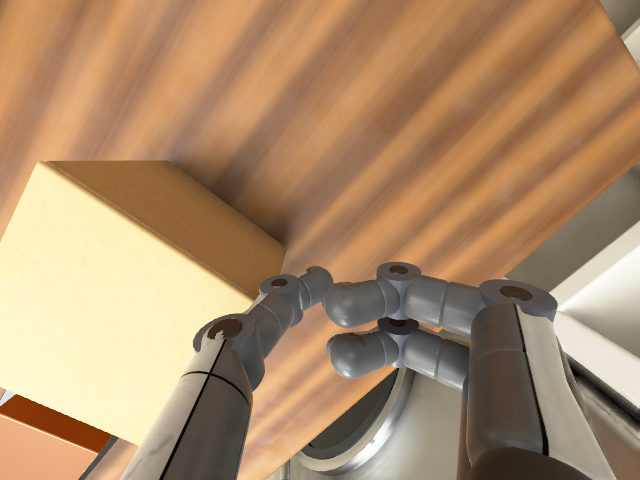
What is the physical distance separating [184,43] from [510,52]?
0.835 ft

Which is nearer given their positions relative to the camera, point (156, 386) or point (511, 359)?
point (511, 359)

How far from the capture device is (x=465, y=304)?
0.230 ft

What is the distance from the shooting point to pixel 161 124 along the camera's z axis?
0.196 metres

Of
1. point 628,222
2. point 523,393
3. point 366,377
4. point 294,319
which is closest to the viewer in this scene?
point 523,393

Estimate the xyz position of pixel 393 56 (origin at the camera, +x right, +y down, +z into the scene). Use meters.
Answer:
(0.058, -0.145, 0.186)

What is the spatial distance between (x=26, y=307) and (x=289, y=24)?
24.7 centimetres

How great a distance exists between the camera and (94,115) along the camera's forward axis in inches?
7.57

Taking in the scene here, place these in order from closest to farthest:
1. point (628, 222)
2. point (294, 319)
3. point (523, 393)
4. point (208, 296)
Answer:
point (523, 393)
point (294, 319)
point (208, 296)
point (628, 222)

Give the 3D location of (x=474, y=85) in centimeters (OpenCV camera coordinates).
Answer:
(12.7, -12.7, 19.5)

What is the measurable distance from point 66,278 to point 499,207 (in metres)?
0.329

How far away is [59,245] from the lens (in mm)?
120

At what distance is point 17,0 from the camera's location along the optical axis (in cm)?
16.8

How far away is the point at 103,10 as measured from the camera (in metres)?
0.171

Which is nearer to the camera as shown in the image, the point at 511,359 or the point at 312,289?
the point at 511,359

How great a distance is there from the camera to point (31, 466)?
25.5 cm

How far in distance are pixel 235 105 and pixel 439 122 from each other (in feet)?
0.565

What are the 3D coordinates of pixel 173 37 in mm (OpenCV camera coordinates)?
(-110, -152, 178)

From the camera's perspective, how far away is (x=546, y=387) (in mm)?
43

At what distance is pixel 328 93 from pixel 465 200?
0.159m

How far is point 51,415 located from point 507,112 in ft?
1.762

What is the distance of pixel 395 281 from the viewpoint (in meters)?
0.082
